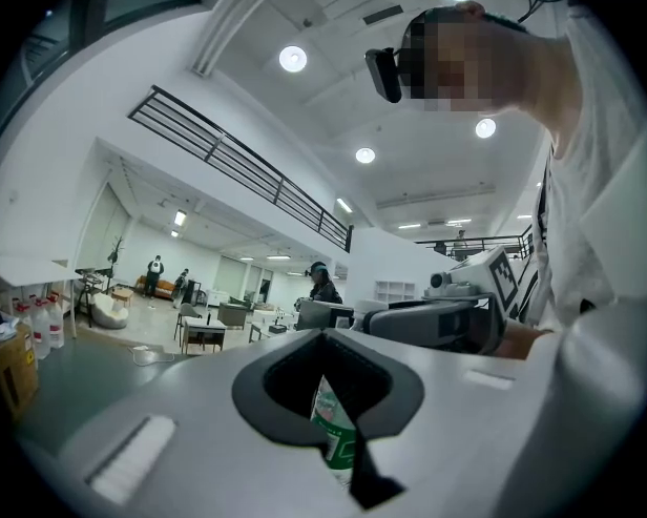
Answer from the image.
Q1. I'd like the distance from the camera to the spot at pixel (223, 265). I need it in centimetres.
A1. approx. 587.7 centimetres

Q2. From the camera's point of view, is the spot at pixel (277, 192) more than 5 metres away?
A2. no

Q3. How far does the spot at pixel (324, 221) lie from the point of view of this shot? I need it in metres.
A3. approx. 4.766 metres

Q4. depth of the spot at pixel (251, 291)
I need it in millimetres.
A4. approx. 6248 millimetres

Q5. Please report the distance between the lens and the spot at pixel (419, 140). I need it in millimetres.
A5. approx. 3589 millimetres

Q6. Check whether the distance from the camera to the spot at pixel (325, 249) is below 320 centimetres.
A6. no

